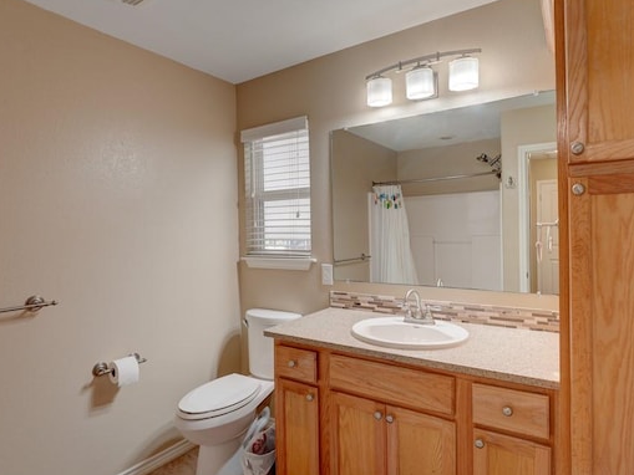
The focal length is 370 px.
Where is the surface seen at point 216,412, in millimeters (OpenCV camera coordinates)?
(-489, 858, 1883)

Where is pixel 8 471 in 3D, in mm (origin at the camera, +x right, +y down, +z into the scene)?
(-1310, 1001, 1703)

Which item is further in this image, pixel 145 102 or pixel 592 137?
pixel 145 102

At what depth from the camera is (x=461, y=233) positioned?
181cm

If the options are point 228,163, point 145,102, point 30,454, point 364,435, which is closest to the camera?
point 364,435

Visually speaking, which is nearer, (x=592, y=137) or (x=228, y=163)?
(x=592, y=137)

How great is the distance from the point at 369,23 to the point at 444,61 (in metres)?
0.43

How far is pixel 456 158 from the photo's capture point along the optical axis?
180cm

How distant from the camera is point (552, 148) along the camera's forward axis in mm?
1536

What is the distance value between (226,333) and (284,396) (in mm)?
1021

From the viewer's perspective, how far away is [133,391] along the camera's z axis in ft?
7.01

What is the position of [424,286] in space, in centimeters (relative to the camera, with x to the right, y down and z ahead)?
(56, 25, 191)

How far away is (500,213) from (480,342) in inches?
24.3

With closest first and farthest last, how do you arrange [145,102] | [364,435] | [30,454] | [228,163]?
[364,435], [30,454], [145,102], [228,163]

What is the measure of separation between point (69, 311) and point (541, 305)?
2.20m

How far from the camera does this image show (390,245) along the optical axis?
80.1 inches

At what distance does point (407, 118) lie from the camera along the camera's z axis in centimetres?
193

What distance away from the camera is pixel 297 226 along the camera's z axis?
2.42 metres

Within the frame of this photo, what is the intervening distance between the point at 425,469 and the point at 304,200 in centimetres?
156

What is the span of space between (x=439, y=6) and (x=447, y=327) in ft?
4.93

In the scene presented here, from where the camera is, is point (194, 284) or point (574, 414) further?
point (194, 284)

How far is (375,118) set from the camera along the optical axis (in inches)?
80.9

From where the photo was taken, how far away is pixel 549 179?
152 cm
